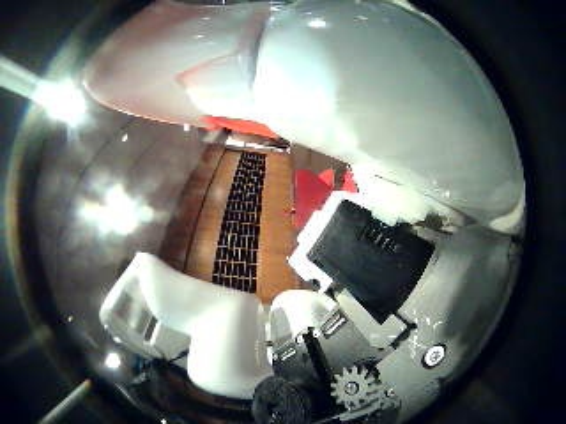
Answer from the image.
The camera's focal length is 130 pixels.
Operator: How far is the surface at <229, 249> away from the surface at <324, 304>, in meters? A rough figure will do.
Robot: About 2.7 m, straight-line.
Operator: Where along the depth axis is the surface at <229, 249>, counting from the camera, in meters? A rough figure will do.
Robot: It's 2.6 m away.
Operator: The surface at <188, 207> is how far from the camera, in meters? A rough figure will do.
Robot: Roughly 2.6 m from the viewpoint.
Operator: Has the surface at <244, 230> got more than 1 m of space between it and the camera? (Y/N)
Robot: Y.
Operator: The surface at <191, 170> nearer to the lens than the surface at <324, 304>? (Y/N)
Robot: N.
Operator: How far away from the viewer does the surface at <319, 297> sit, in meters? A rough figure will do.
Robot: Somewhere near 0.2 m.
